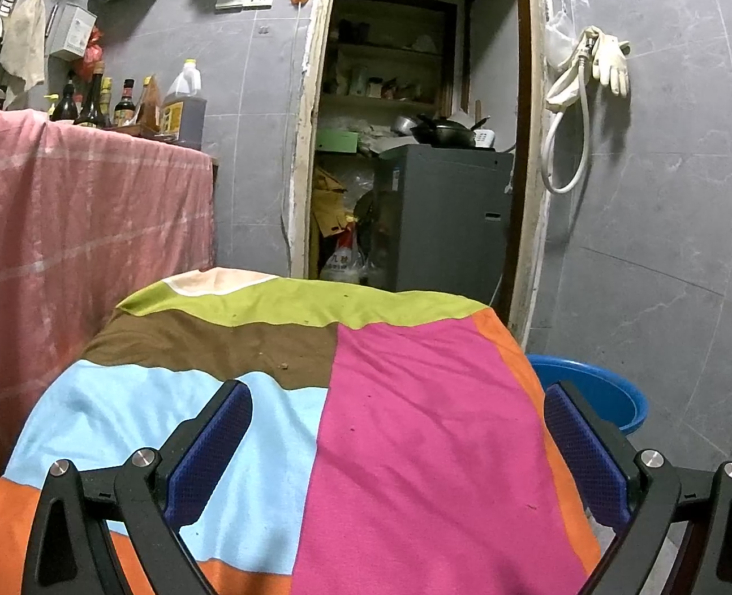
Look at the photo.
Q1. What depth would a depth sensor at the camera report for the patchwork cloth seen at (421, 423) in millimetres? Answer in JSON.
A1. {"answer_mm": 235}

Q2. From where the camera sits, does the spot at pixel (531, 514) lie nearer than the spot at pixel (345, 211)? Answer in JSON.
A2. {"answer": true}

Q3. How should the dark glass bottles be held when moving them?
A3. Upright, with a gentle, firm grip

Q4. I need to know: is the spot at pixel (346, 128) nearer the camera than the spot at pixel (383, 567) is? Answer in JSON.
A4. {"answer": false}

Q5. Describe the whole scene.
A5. A colourful cloth in pink, light blue, brown, green and orange is spread out in front of a robot gripper in a grey-tiled room. On the left, bottles stand on a surface draped with a pinkish-red cloth, while a blue tub and a hanging hose with white gloves are on the right. Through a worn doorway, a dark grey cabinet-like appliance with a black pan on top stands near cluttered shelves.

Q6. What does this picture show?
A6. It shows a gripper's two jaws over a brightly coloured cloth in a cluttered, grey-tiled household room with an open doorway at the back.

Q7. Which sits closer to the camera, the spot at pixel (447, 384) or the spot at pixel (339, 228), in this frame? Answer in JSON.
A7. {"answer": "spot at pixel (447, 384)"}

